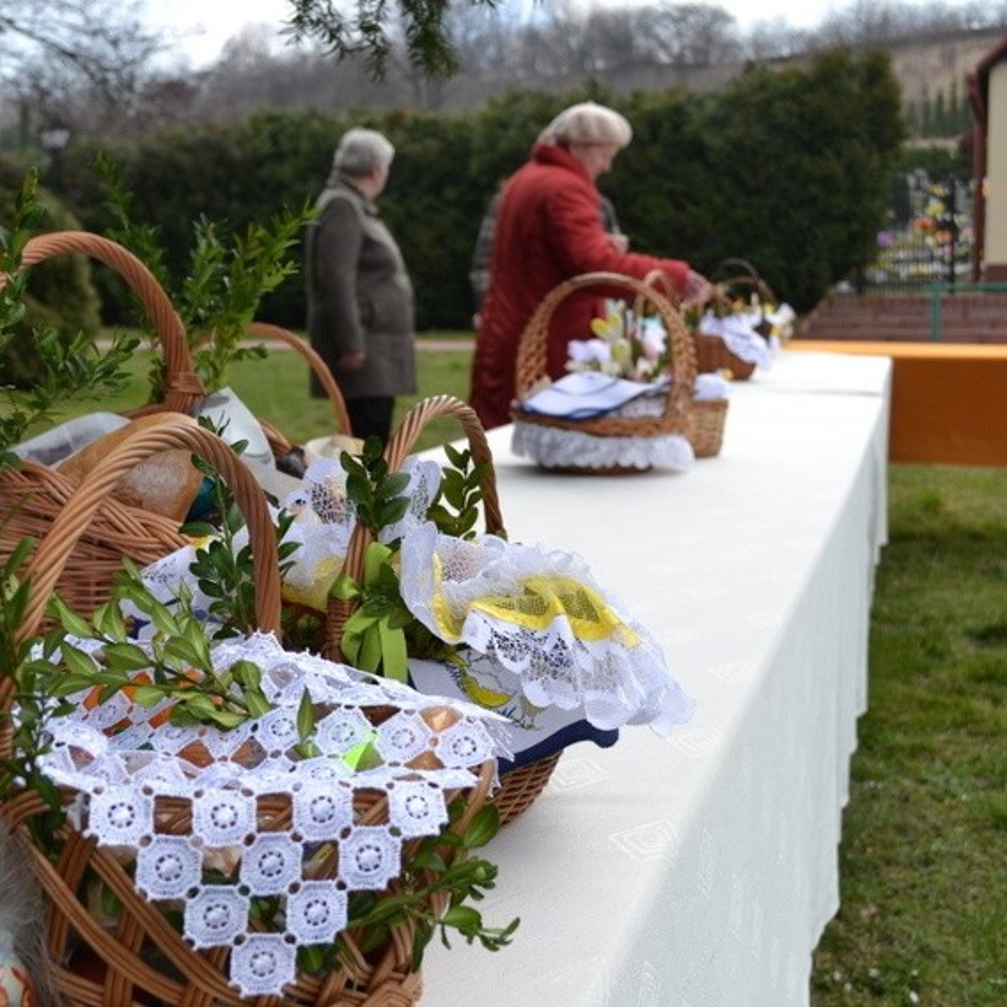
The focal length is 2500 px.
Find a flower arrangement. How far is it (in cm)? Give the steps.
Position in the image: (623, 344)
Opposite edges: (568, 350), (665, 341)
Size in pixels = sqrt((665 - 568)^2 + (350 - 341)^2) = 97 px
Physical size ≈ 13.6 cm
Distance from the camera = focal length * physical size / size in pixels = 2500 * 13.6 / 97 = 350.5 cm
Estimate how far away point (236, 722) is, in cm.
164.3
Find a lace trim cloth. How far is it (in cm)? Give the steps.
Position in the image: (484, 614)
Opposite edges: (181, 550), (692, 704)
Size in pixels = sqrt((692 - 181)^2 + (704 - 550)^2) = 534 px
Physical size ≈ 39.3 cm
Distance from the camera = focal length * physical size / size in pixels = 2500 * 39.3 / 534 = 184.0 cm
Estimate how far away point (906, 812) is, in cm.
340.3
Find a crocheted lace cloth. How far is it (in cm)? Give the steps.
Position in the image: (603, 445)
Opposite edges: (515, 444), (690, 445)
Size in pixels = sqrt((690 - 515)^2 + (445 - 444)^2) = 175 px
Physical size ≈ 23.8 cm
Distance from the camera = focal length * physical size / size in pixels = 2500 * 23.8 / 175 = 340.0 cm
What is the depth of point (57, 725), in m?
1.595
